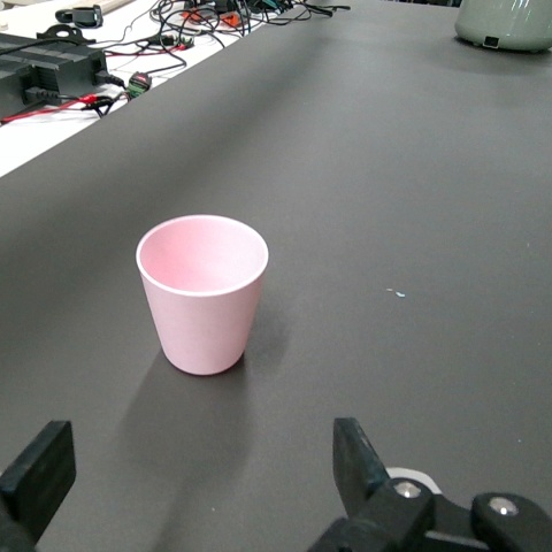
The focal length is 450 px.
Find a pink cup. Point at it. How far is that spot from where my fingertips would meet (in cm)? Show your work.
Where the fingertips would meet: at (205, 449), depth ≈ 16.4 cm
Pink cup: at (202, 263), depth ≈ 29.6 cm
Ahead = object depth - fingertip depth = 29.6 - 16.4 = 13.2 cm
Right of the fingertips ≈ -1.0 cm
Down from the fingertips ≈ -7.3 cm
Total distance = √(ahead² + right² + down²) = √(13.2² + (-1.0)² + (-7.3)²) = 15.1 cm
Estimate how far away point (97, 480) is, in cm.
23.6
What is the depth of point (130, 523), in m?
0.22
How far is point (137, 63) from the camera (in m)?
0.86
